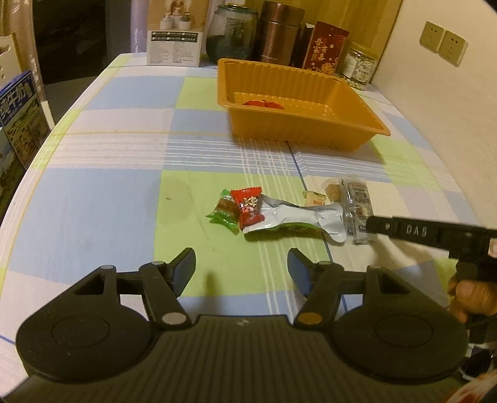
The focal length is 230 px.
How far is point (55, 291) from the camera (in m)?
0.146
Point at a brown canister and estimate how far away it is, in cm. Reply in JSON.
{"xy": [278, 27], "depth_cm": 45.9}
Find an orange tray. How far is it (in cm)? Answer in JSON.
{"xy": [340, 123], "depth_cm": 29.0}
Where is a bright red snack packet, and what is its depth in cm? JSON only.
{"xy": [247, 197], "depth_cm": 22.5}
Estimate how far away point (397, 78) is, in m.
0.565
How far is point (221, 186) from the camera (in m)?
0.264
